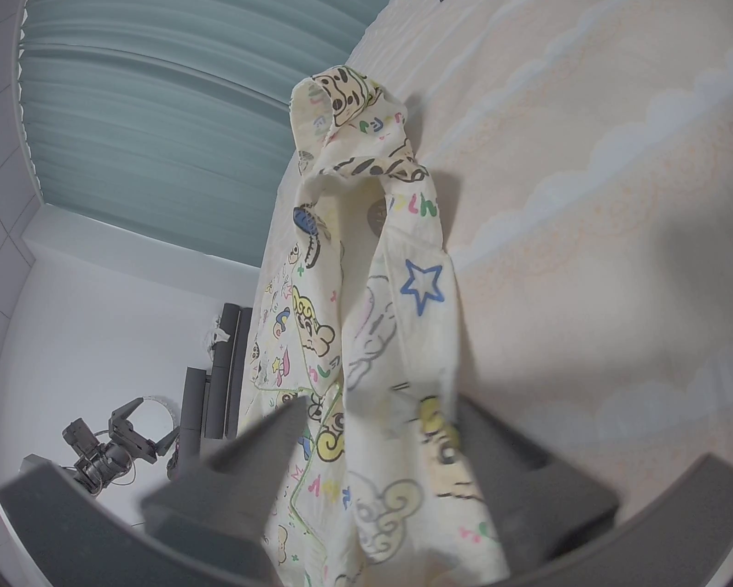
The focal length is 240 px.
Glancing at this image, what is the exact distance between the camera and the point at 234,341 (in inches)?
78.82

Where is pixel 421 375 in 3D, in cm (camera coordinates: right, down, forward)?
(2.3, 3.5, 9.7)

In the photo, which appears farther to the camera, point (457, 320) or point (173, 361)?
point (173, 361)

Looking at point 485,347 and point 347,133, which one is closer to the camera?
point 485,347

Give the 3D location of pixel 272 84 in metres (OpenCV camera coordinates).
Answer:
(-0.511, -1.100, 0.941)

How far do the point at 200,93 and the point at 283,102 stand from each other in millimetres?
504

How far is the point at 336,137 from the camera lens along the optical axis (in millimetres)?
145

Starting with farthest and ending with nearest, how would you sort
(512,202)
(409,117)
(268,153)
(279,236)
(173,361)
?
(173,361), (268,153), (279,236), (409,117), (512,202)

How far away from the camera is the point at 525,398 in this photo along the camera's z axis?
6.8 centimetres

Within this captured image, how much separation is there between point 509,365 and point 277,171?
1764 millimetres

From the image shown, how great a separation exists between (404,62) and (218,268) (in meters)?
2.468

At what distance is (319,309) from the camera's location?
0.130 metres

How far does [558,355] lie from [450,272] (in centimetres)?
5.7

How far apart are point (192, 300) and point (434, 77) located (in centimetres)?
250.8

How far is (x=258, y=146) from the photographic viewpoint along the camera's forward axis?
126.3 cm

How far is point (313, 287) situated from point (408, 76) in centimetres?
24.8

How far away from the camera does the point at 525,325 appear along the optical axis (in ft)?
0.241

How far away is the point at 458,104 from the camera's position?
119mm

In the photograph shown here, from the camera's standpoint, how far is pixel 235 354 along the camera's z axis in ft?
6.425

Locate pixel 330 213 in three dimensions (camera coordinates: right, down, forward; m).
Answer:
(-0.022, -0.048, 0.138)

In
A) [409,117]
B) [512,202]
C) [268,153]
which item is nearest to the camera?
[512,202]

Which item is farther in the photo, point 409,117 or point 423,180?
point 409,117

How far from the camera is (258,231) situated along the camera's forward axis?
6.507 ft
